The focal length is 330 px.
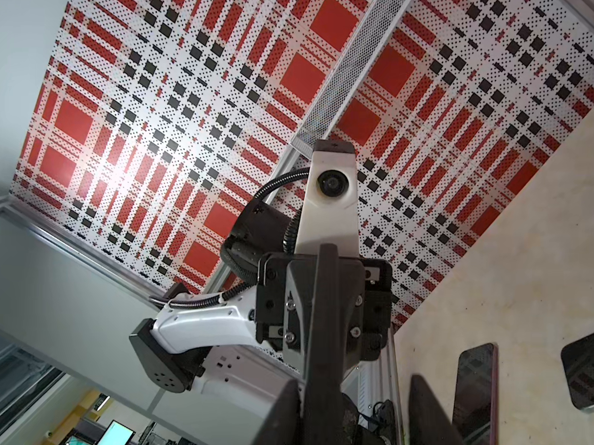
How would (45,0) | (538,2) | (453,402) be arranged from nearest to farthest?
(453,402), (538,2), (45,0)

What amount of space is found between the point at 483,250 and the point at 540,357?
0.845 ft

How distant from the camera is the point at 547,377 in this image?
35.7cm

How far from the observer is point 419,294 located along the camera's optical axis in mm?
781

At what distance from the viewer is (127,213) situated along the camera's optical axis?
0.864 m

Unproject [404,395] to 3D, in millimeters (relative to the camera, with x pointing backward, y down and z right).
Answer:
(-602, 302, 204)

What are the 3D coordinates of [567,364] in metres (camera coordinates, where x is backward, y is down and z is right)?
(-0.334, 0.151, 0.305)

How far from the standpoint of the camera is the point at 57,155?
84.6 centimetres

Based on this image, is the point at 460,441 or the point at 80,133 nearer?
the point at 460,441

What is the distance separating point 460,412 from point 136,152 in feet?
2.602

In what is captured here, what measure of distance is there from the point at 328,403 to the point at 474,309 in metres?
0.558

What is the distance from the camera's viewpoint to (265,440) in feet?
0.239

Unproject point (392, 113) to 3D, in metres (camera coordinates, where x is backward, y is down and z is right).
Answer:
(-0.657, -0.212, 0.201)

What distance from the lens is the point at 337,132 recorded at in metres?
0.696

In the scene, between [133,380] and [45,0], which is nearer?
[45,0]

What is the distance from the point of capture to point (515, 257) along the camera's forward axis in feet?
1.673

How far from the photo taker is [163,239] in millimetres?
870

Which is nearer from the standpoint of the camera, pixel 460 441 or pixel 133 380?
pixel 460 441

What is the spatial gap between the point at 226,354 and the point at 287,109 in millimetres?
452

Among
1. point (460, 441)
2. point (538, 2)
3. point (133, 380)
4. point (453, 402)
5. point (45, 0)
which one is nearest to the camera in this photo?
point (460, 441)

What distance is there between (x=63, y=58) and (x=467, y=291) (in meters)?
0.929

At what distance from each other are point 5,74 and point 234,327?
81.2 centimetres

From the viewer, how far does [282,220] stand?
331mm
